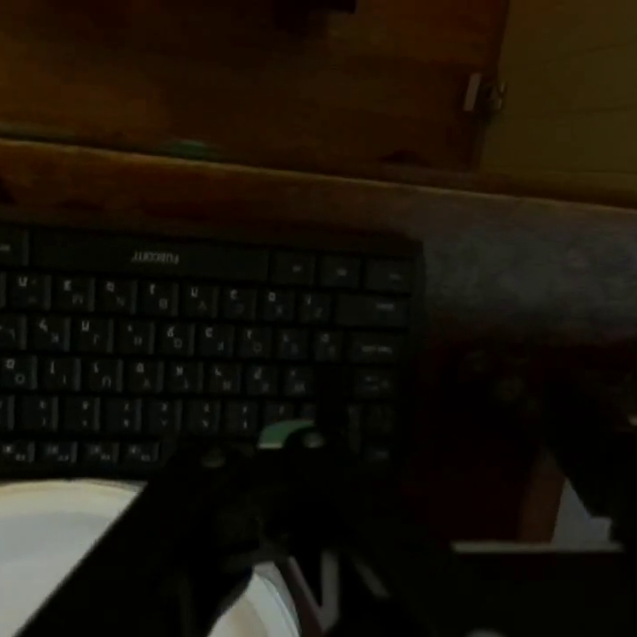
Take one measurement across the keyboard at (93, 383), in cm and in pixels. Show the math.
Real size: about 12.8 cm
Edges: (93, 215), (93, 475)
Size in pixels = 475 - 215 = 260 px
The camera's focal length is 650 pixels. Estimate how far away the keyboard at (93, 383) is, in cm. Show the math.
Depth = focal length * real size / size in pixels = 650 * 12.8 / 260 = 32.0 cm
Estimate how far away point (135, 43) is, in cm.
115.7
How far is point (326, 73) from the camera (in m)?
1.245
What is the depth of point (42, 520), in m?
0.314
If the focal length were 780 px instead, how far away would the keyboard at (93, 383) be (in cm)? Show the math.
Depth = focal length * real size / size in pixels = 780 * 12.8 / 260 = 38.4 cm
